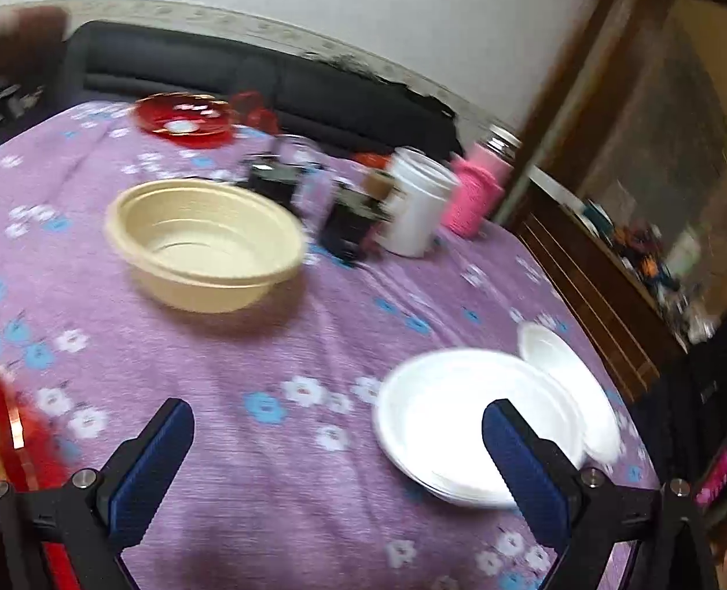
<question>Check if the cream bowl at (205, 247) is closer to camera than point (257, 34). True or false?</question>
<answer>true</answer>
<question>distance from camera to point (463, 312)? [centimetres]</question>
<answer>38.3</answer>
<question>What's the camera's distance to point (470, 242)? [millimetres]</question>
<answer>564</answer>
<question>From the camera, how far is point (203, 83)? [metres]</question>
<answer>1.058</answer>
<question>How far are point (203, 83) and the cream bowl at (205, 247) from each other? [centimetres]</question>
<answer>117.8</answer>
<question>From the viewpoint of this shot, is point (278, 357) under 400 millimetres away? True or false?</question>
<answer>true</answer>
